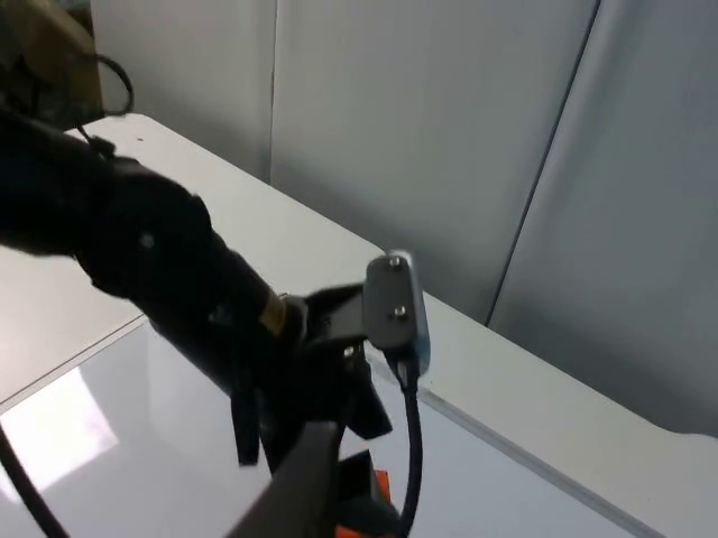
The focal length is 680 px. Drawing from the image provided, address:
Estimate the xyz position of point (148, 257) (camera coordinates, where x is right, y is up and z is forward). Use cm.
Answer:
(-8.5, 1.3, 27.9)

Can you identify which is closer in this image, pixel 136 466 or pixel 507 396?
pixel 136 466

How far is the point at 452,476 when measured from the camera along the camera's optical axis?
0.61m

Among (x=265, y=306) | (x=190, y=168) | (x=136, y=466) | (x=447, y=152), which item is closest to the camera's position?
(x=265, y=306)

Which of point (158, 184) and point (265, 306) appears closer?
point (158, 184)

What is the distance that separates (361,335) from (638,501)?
1.308ft

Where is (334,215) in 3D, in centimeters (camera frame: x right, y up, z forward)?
(-3.3, 10.3, 96.0)

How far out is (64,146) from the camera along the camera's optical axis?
264mm

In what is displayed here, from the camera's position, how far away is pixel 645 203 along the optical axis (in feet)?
2.18

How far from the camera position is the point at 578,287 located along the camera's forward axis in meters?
0.76

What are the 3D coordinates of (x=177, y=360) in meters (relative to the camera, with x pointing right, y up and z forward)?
(-0.176, -0.070, 0.672)

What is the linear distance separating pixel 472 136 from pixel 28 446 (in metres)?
0.53

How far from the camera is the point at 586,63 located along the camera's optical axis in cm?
63.9

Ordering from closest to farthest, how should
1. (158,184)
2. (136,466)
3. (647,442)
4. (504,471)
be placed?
(158,184) → (136,466) → (504,471) → (647,442)

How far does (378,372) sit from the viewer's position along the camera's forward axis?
696 mm

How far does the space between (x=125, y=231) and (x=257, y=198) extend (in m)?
0.66

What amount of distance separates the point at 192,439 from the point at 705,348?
51.1 centimetres

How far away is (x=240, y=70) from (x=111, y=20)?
280 millimetres

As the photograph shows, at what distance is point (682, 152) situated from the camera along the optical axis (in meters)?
0.62

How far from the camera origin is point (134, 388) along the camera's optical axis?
0.64 m

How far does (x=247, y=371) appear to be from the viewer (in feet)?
1.08

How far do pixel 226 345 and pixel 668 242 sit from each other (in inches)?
20.08

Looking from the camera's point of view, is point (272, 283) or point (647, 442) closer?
point (647, 442)
